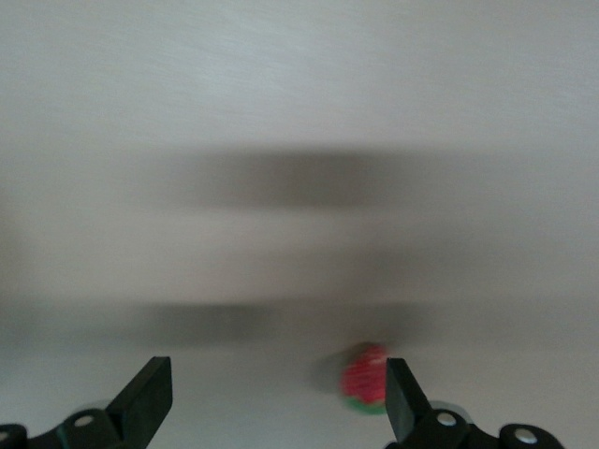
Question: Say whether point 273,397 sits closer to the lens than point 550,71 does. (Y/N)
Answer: N.

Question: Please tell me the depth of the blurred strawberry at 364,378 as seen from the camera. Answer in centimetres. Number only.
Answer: 20

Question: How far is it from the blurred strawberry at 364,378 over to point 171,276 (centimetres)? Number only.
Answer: 12

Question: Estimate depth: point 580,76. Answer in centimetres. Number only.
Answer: 17

